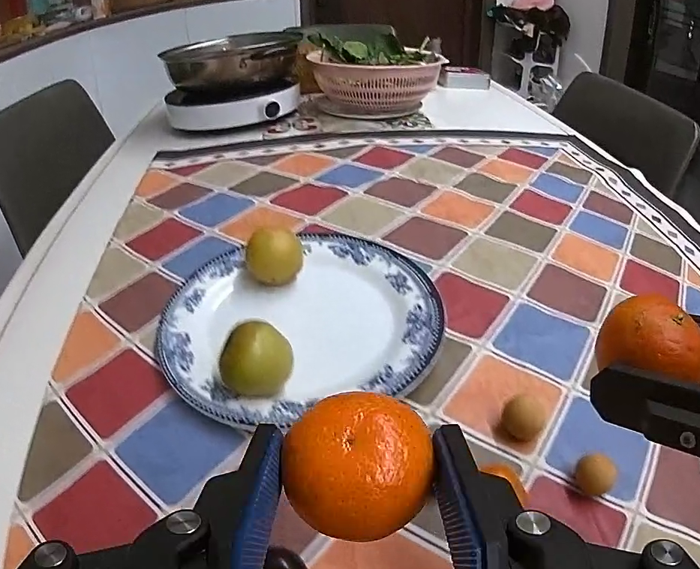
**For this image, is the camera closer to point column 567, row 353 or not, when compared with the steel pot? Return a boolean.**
True

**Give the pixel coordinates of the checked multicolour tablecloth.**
column 551, row 260

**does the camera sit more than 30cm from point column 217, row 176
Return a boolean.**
True

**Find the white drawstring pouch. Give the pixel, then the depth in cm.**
This photo doesn't show any white drawstring pouch.

